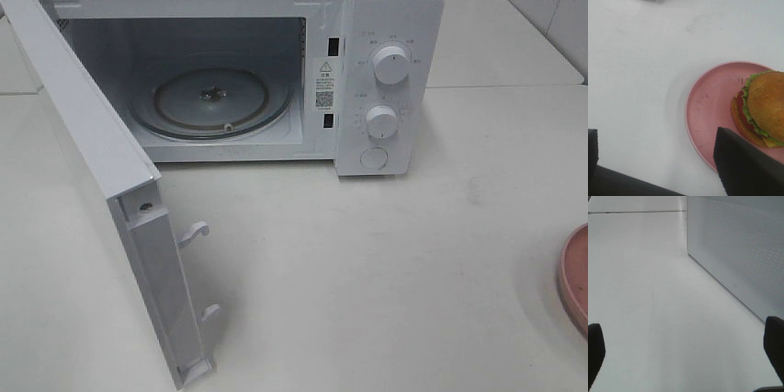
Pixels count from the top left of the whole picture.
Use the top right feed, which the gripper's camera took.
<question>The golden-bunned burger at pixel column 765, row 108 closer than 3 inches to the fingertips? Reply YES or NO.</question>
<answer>NO.</answer>
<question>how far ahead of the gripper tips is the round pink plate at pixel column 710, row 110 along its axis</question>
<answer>~8.3 inches.</answer>
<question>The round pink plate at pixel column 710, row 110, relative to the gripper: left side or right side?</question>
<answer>Right.</answer>
